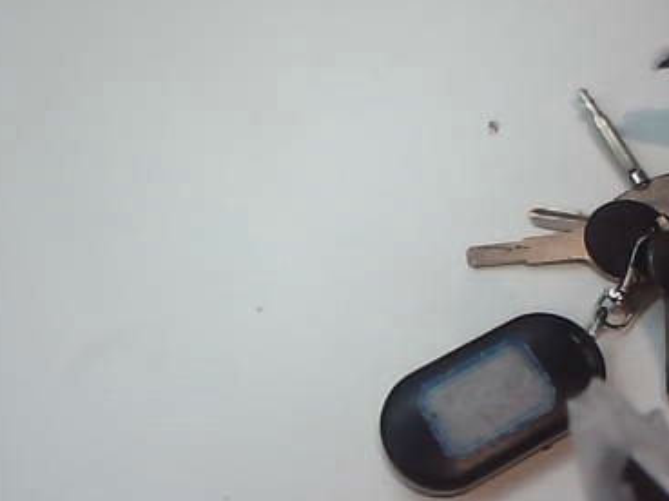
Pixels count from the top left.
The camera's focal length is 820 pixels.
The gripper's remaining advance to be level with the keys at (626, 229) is 0.158 metres.
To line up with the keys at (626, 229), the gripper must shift right.
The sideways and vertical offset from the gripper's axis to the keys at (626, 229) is 0.098 metres to the right and 0.077 metres down.
